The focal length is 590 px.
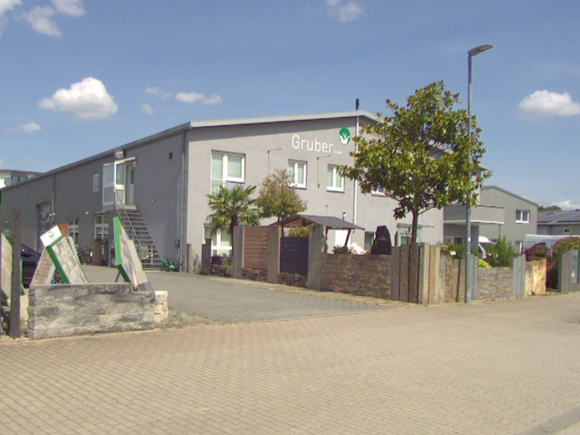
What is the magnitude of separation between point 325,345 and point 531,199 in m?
60.7

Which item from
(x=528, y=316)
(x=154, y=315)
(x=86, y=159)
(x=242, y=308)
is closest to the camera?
(x=154, y=315)

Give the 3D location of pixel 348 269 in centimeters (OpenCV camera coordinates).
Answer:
(162, 143, 1745)

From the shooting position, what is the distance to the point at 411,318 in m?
12.2

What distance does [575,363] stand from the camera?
8603 mm

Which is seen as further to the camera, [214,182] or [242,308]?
[214,182]

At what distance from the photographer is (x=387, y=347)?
8.69m

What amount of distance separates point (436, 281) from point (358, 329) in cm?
608

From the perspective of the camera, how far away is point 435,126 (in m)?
17.3

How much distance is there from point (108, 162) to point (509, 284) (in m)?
19.1

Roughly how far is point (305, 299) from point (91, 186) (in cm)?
2266

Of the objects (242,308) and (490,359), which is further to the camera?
(242,308)

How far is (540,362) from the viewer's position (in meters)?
8.43

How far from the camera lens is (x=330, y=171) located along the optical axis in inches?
1184

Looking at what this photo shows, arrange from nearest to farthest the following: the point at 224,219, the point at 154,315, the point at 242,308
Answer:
the point at 154,315 < the point at 242,308 < the point at 224,219

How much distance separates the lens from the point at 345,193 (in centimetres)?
3040

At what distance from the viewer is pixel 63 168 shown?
3762 centimetres

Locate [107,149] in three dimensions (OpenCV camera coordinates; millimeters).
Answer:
(-9993, -3657, 31436)

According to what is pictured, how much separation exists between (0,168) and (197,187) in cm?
3982

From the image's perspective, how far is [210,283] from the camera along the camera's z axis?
18409 mm

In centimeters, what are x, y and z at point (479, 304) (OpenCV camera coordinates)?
(464, 211, 1580)

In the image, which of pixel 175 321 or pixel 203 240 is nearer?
pixel 175 321

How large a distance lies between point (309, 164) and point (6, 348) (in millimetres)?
23239
